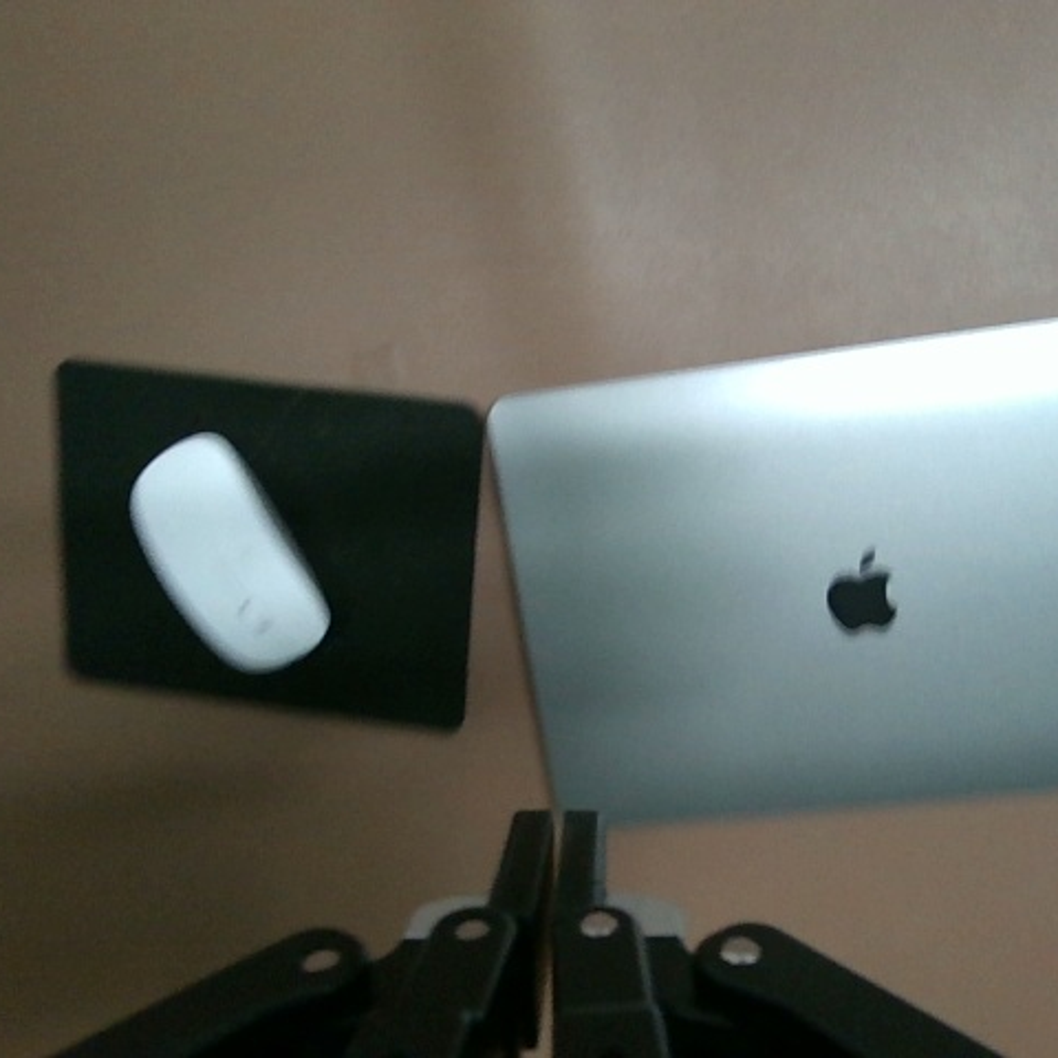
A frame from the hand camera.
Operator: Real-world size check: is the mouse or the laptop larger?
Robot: The laptop
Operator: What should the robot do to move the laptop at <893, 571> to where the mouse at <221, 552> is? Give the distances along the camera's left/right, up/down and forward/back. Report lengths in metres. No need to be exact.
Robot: 0.30 m to the left, then 0.01 m up, then 0.01 m forward
